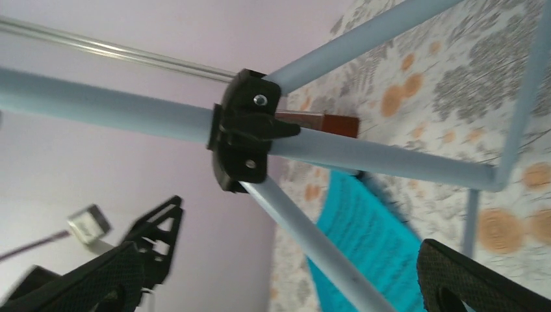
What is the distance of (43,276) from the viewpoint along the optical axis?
333 millimetres

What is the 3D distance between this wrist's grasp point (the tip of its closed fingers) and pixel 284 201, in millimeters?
51

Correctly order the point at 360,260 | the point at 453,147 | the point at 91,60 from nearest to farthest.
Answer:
1. the point at 453,147
2. the point at 360,260
3. the point at 91,60

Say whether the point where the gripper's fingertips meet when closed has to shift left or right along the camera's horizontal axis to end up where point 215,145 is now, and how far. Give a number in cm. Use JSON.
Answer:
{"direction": "left", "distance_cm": 3.4}

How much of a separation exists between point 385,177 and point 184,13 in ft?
1.873

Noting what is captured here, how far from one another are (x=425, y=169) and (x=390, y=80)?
26.1cm

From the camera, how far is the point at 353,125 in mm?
470

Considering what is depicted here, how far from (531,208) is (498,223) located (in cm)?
2.8

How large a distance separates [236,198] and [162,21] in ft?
1.649

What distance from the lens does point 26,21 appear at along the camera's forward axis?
2.346 ft

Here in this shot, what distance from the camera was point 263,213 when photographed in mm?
845

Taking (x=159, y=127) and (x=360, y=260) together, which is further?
(x=360, y=260)

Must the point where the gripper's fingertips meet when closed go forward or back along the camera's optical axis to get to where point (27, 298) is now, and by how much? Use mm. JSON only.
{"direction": "back", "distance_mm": 34}

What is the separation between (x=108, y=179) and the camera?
28.89 inches

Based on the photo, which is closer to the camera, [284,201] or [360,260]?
[284,201]

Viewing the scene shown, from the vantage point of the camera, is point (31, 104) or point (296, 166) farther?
point (296, 166)

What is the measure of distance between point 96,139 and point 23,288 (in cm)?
50.8

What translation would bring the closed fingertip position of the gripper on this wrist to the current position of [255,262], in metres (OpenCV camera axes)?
(-0.065, 0.271, 0.719)

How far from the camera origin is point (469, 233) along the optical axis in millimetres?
258

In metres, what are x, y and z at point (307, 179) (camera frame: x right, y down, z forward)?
(0.071, 0.049, 0.644)

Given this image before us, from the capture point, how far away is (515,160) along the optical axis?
0.751 ft

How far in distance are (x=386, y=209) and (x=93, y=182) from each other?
71.8 centimetres

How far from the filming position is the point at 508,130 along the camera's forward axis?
0.775 ft

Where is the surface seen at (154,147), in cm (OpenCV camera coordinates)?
(-34.4, -3.0, 78.5)

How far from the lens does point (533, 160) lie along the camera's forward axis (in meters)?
0.222

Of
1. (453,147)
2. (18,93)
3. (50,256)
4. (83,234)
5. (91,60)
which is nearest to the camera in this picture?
(18,93)

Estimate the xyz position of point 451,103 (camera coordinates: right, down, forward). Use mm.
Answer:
(192, -61, 305)
